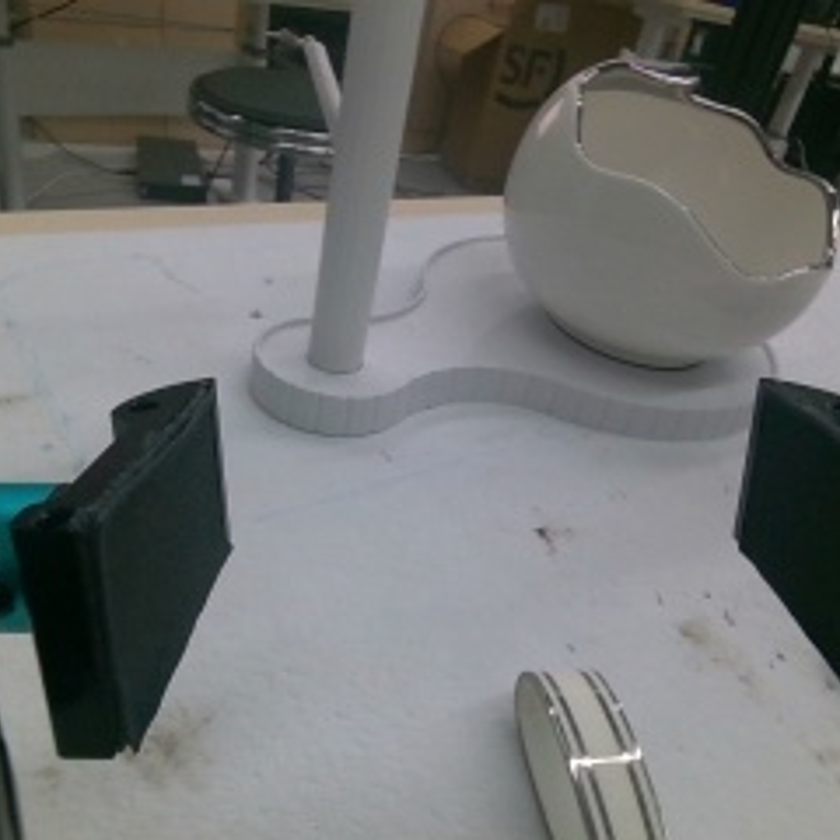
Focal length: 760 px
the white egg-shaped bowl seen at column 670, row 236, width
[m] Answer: 0.125 meters
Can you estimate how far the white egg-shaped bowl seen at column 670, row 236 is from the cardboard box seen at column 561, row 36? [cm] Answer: 245.6 centimeters
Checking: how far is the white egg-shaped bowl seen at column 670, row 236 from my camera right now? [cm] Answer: 26.0 centimeters
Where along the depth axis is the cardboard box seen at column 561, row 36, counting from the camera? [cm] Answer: 239.7 centimeters
